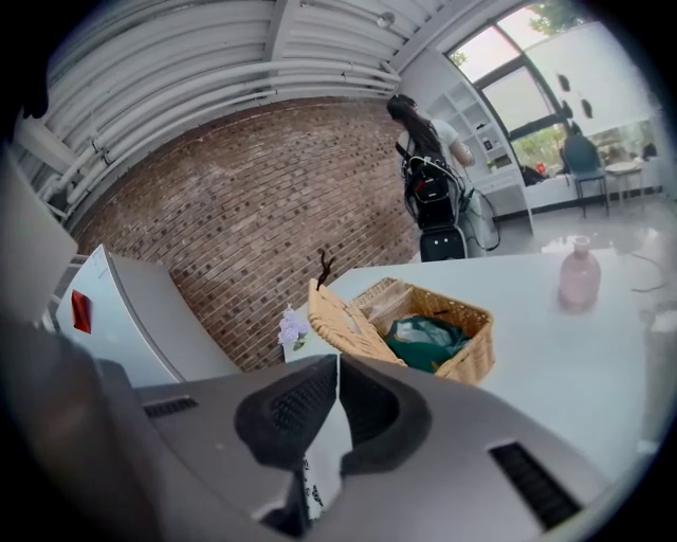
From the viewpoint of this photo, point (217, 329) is 929 millimeters away.
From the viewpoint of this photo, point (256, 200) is 1073 millimeters away.
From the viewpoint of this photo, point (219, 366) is 707 millimeters away.
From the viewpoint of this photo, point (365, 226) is 1458 millimeters away.
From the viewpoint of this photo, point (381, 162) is 1594 millimeters away.
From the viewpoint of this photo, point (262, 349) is 1056 millimeters away.
